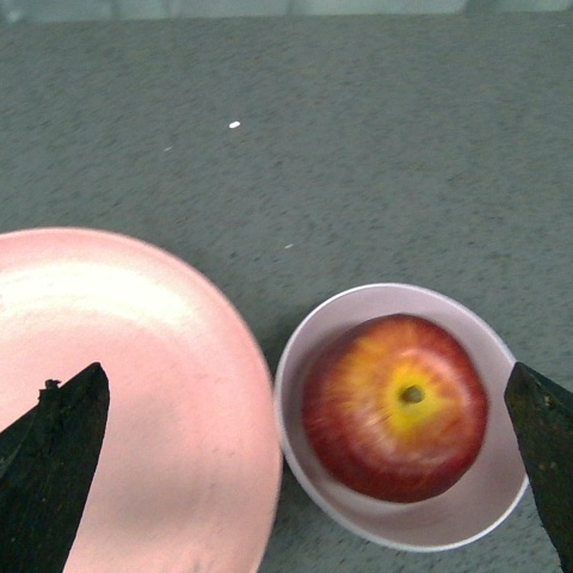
what depth is the apple at (395,399) at
A) 19.3 centimetres
B) 13.2 centimetres
C) 28.3 centimetres
Answer: A
How far should the jaws open to grab the apple at (395,399)?
A) 3.8 centimetres
B) 1.8 centimetres
C) 7.7 centimetres
D) 15.6 centimetres
Answer: C
